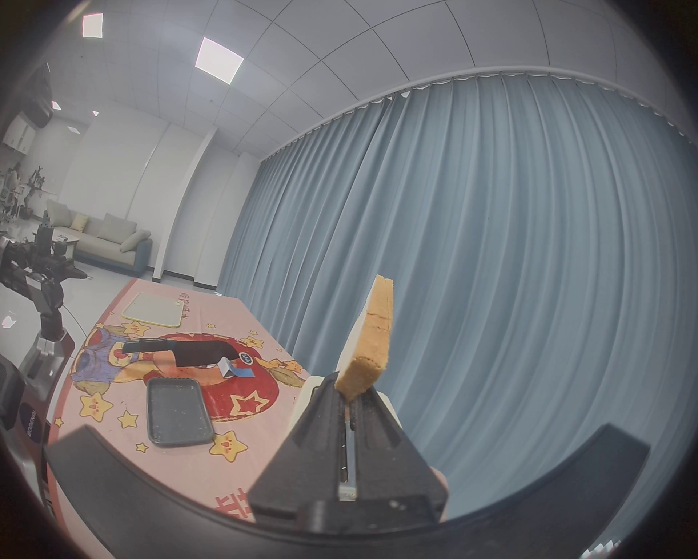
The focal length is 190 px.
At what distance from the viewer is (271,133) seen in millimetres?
2465

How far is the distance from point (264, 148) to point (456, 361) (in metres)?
4.164

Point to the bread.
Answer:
(369,340)

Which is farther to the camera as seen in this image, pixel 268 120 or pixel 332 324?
pixel 268 120

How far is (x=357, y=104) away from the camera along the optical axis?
161.1 centimetres

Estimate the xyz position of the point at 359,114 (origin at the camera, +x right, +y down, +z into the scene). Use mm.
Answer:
(110, -1711, 1580)

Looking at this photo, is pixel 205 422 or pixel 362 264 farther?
pixel 362 264

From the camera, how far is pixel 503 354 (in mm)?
582

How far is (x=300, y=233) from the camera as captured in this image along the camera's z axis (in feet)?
5.462

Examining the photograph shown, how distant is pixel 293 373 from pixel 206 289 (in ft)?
12.324

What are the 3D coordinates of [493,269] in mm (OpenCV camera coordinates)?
(595, -41, 661)

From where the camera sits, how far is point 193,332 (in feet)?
1.554

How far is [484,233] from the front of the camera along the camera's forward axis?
71.1 cm

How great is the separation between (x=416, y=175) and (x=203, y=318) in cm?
129.1

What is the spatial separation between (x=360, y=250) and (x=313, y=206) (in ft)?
2.480

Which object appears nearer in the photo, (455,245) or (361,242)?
(455,245)

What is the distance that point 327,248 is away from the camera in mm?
1340

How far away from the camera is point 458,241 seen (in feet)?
2.529
